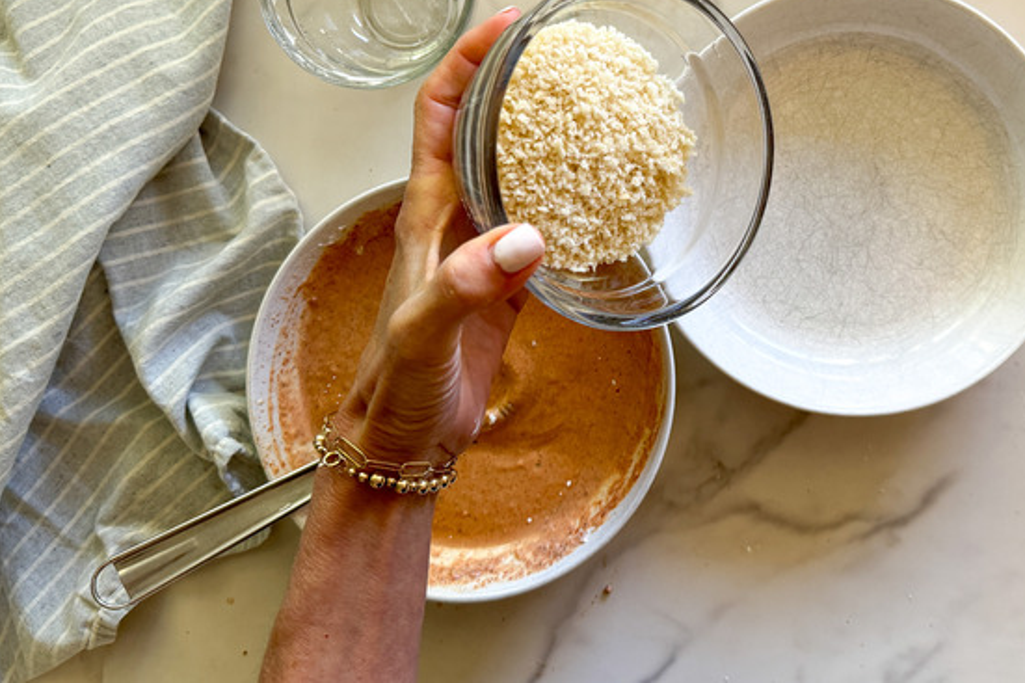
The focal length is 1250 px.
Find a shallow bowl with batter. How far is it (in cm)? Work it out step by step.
Location: (527, 438)
Opposite edges: (266, 296), (638, 505)
Apparent size = √((638 - 266)² + (505 - 296)²) = 427 px
Physical size ≈ 20.7 cm
Distance from the camera = focal length × physical size / apparent size = 1250 × 20.7 / 427 = 60.6 cm
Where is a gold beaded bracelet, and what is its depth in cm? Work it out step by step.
Location: (374, 468)
Opposite edges: (315, 445), (447, 486)
Apparent size = √((447 - 315)² + (486 - 445)²) = 138 px
Physical size ≈ 5.9 cm
Distance from the camera = focal length × physical size / apparent size = 1250 × 5.9 / 138 = 53.4 cm
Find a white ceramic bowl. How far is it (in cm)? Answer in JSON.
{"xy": [895, 203], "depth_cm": 61.8}
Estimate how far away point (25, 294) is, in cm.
57.8
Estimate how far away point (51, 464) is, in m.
0.604
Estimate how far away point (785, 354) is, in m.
0.614
